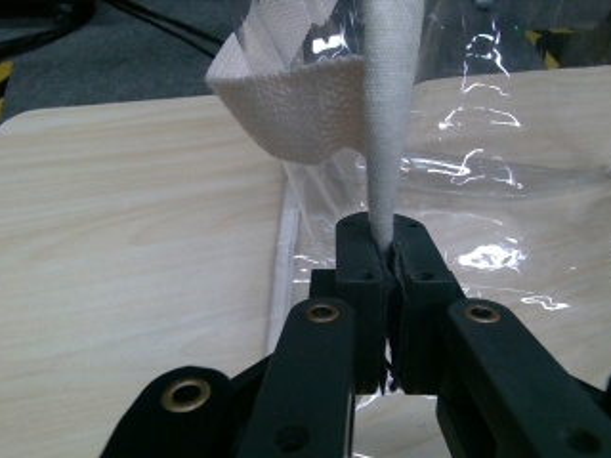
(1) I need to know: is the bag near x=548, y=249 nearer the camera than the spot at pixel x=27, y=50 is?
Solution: Yes.
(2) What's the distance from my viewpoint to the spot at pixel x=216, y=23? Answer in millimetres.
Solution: Approx. 1459 millimetres.
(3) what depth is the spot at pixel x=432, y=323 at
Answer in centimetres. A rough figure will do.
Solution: Approx. 8 centimetres.
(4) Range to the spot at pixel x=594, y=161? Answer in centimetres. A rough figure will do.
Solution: Approx. 29 centimetres.
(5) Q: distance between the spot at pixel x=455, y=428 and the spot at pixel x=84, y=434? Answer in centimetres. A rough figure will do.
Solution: Approx. 18 centimetres.
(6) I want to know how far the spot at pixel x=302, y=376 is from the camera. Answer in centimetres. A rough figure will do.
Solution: Approx. 6 centimetres.
